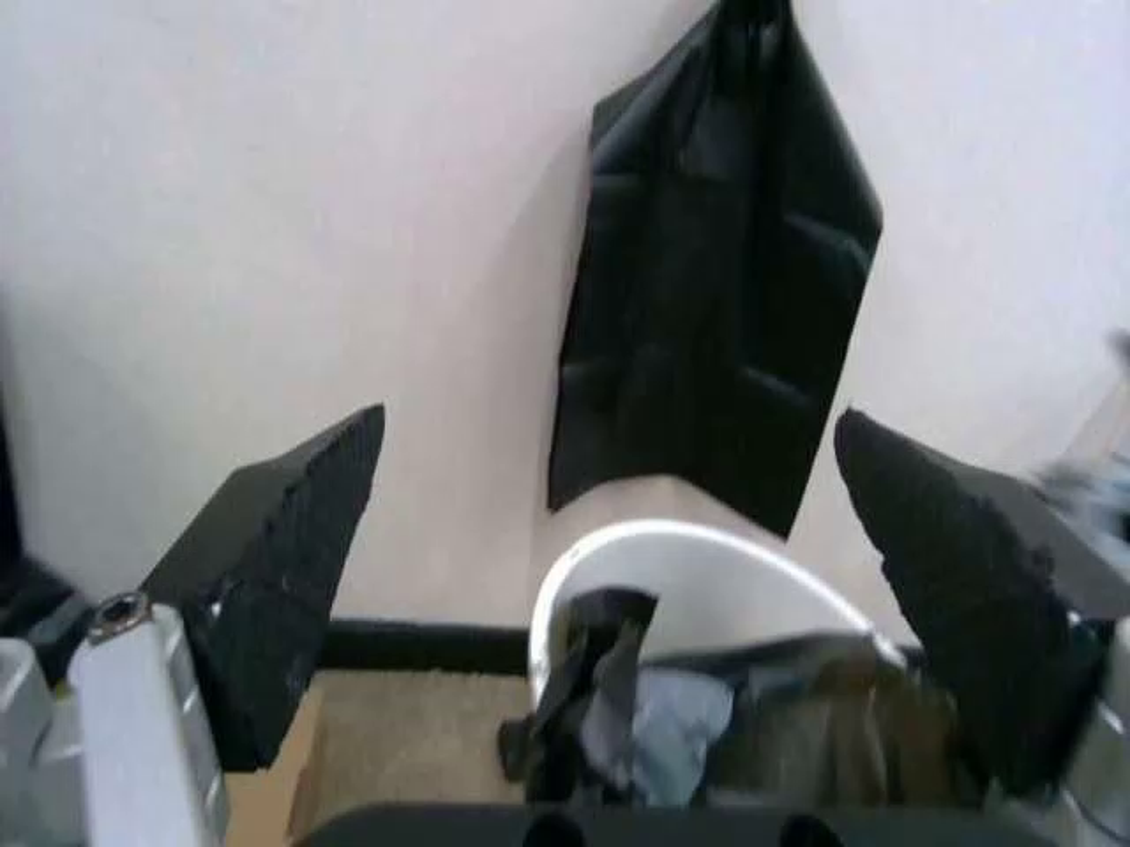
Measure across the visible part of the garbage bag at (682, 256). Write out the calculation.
Physical span ≈ 24.9 cm
Opposite edges: (584, 243), (864, 282)
Apparent span = √((864 - 584)² + (282 - 243)²) = 283 px
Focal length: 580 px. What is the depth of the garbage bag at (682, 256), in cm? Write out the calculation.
Depth = focal length · physical span / apparent span = 580 · 24.9 / 283 = 51.0 cm
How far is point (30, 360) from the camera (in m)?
0.479
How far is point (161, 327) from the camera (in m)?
0.490
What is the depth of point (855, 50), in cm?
52.2
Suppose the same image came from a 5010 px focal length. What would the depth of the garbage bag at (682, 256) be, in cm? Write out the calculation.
Depth = focal length · physical span / apparent span = 5010 · 24.9 / 283 = 440.8 cm
